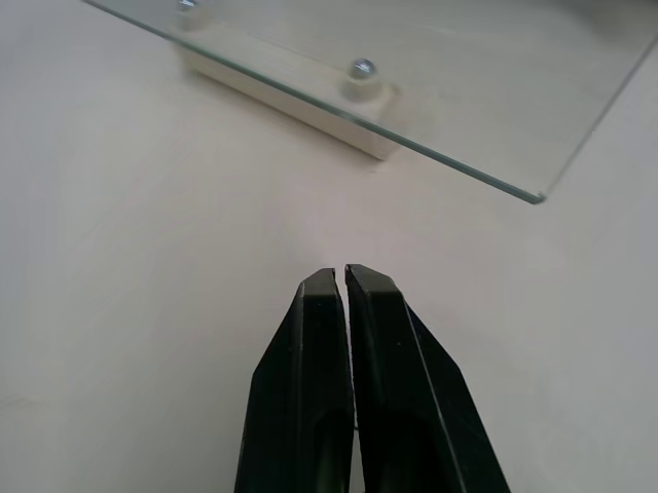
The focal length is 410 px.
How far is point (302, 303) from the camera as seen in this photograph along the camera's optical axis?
7.4cm

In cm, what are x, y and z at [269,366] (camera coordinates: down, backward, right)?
(2.0, -6.6, -0.8)

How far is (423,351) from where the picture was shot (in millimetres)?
68

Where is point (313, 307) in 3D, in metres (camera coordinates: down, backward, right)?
(0.011, -0.072, -0.002)

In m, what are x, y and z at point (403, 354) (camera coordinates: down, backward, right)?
(0.018, -0.065, 0.013)

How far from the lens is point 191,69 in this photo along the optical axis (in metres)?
0.189

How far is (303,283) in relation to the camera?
82 millimetres

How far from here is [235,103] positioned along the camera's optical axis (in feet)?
0.578

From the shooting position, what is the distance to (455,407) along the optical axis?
61mm

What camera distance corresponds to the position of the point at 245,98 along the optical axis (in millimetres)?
177

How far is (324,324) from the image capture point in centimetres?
6.8

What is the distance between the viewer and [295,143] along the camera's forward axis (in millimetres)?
159
